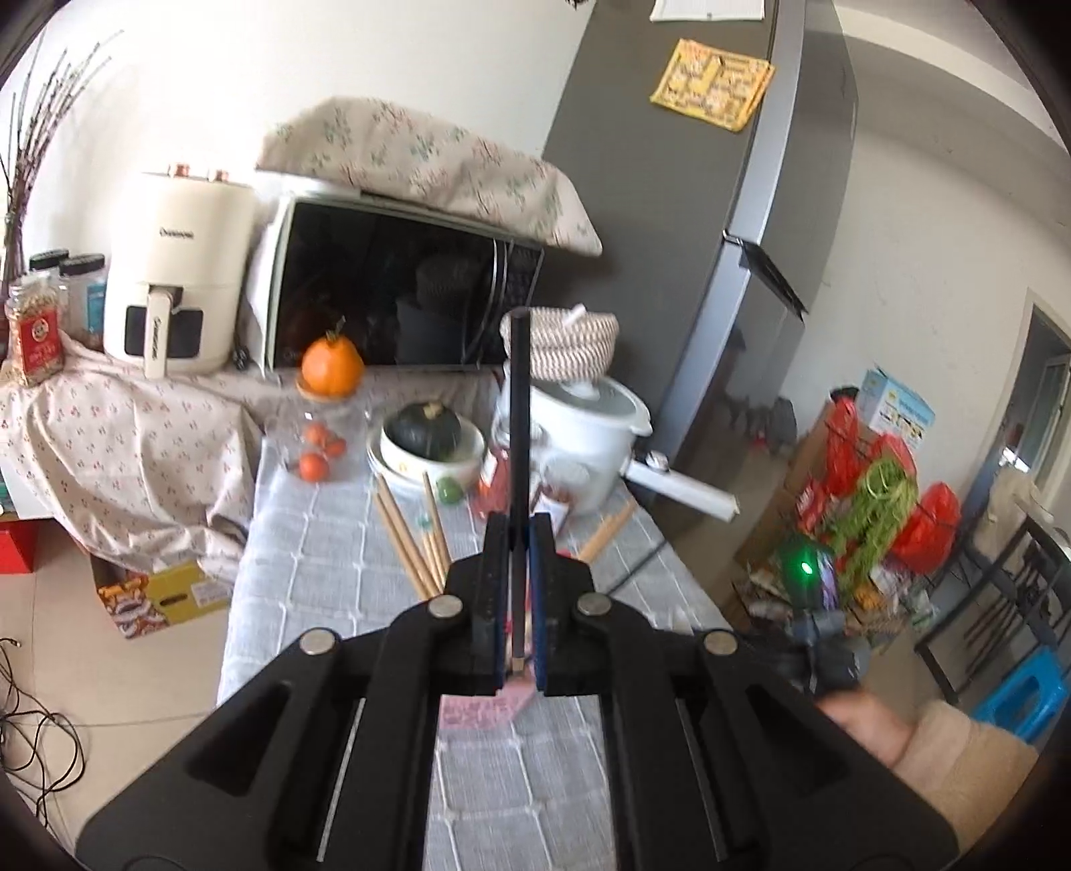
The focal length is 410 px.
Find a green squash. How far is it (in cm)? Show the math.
Pixel: (426, 431)
Edges: (397, 413), (458, 444)
Apparent size = sqrt((458 - 397)^2 + (444 - 413)^2) = 68 px
Actual size ≈ 9.5 cm
Distance = focal length * actual size / apparent size = 410 * 9.5 / 68 = 57.3 cm
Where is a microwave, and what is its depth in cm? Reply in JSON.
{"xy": [418, 285], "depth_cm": 59.5}
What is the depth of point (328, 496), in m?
0.497
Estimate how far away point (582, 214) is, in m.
0.654
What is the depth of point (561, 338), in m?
0.536
